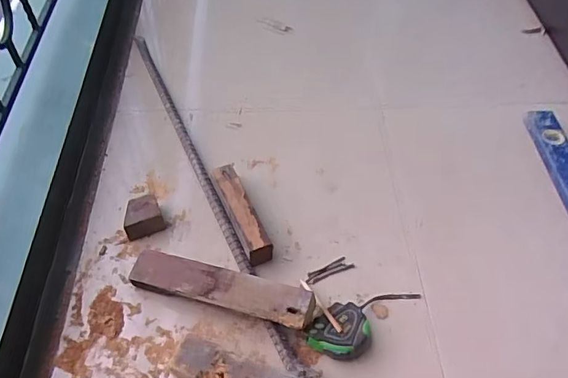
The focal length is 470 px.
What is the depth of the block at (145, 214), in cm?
79.3
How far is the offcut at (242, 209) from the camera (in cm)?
77.8
